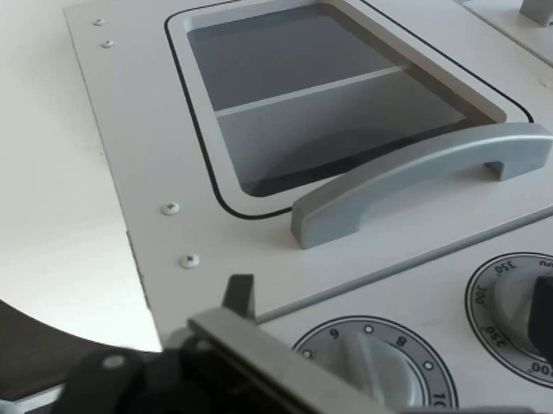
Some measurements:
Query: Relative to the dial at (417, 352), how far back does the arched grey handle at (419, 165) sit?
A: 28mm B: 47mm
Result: A
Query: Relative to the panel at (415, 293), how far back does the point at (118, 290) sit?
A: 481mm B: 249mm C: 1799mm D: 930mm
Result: A
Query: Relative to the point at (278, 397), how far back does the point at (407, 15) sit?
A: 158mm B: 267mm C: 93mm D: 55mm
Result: B
